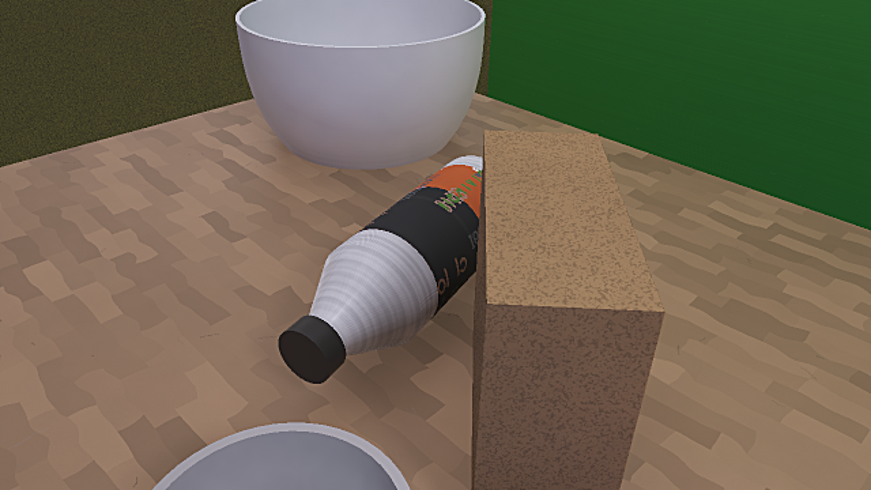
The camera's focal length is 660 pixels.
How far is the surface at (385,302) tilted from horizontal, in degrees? 60 degrees
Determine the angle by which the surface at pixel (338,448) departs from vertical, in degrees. 1 degree
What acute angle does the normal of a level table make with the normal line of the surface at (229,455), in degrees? 89 degrees
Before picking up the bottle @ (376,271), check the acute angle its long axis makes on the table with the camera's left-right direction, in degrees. 60 degrees
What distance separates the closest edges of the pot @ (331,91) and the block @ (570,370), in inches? 7 in
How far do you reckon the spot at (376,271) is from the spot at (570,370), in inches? 5 in
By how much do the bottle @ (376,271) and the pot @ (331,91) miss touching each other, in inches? 3 in
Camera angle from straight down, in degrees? 57 degrees
